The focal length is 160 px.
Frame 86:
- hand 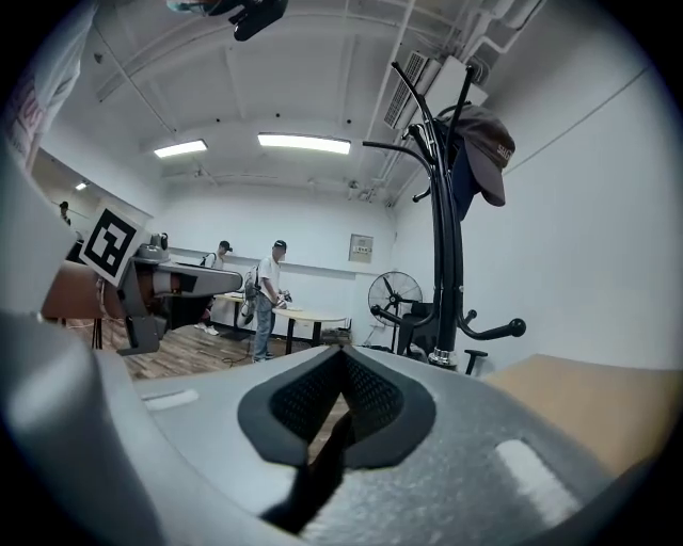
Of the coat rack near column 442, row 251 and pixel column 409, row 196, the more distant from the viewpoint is pixel column 409, row 196.
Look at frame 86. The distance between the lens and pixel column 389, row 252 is 3.1 m.
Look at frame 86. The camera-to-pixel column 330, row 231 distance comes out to 3.0 m.
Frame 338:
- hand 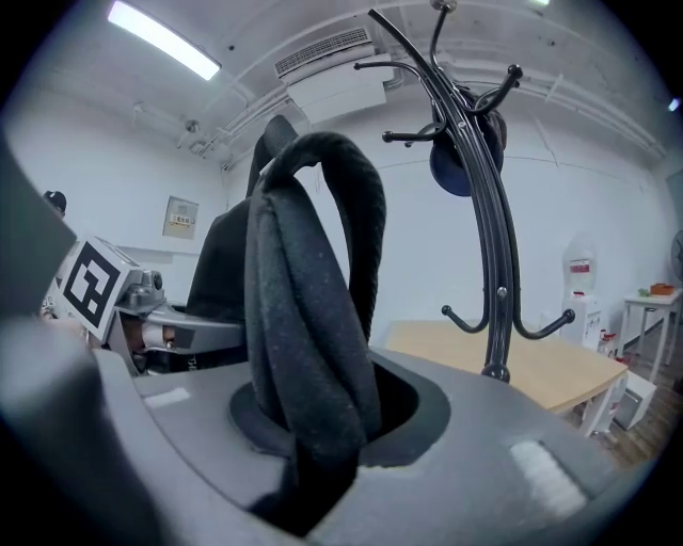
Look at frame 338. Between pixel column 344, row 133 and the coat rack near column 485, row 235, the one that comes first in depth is the coat rack near column 485, row 235.
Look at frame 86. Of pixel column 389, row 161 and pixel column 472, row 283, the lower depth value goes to pixel column 472, row 283.
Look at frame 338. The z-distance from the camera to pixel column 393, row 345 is 0.8 m.
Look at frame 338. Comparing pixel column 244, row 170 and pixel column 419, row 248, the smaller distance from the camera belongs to pixel column 419, row 248.
